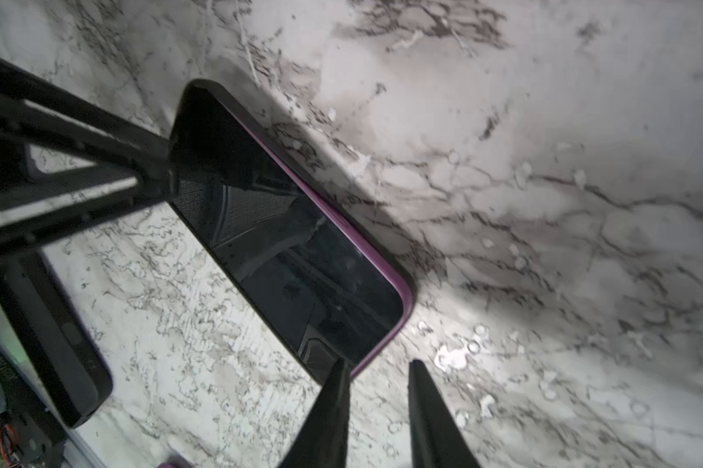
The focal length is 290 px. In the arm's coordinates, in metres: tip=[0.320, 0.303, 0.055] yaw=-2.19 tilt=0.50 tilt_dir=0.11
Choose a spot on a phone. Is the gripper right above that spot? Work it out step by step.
Phone: pixel (320, 281)
Where the gripper would land: (402, 331)
Offset right in the picture ~ -0.039 m
Offset up in the picture ~ 0.017 m
Picture right, in the arm's axes = (cos(yaw), sin(yaw)) = (cos(-2.19), sin(-2.19)) = (-0.580, -0.814)
Picture up, in the arm's axes = (-sin(yaw), cos(yaw)) = (0.814, -0.580)
Move = offset right * picture right + offset up * picture up = -0.039 * (-0.580, -0.814) + 0.017 * (0.814, -0.580) = (0.036, 0.022) m
Target = tip + move = (0.320, 0.303) + (0.036, 0.022) = (0.356, 0.325) m
Length of the move = sqrt(0.036**2 + 0.022**2) = 0.042 m
Lined up (within 0.02 m)? 0.042 >= 0.02, so no
